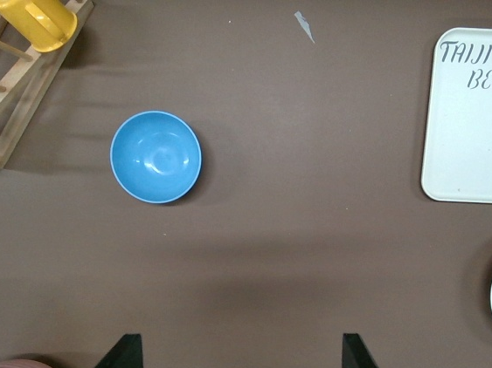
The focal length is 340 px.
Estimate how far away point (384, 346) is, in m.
0.574
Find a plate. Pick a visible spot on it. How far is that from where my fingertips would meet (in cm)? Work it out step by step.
Where the fingertips would meet: at (243, 340), depth ≈ 16.4 cm
Plate: at (482, 153), depth ≈ 53.6 cm
Forward = object depth − fingertip depth = 53.6 − 16.4 = 37.2 cm
Right of the fingertips ≈ 35.8 cm
Down from the fingertips ≈ -15.8 cm
Distance = √(forward² + right² + down²) = √(37.2² + 35.8² + (-15.8)²) = 54.0 cm
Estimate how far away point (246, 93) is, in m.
0.526
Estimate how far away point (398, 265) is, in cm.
55.8
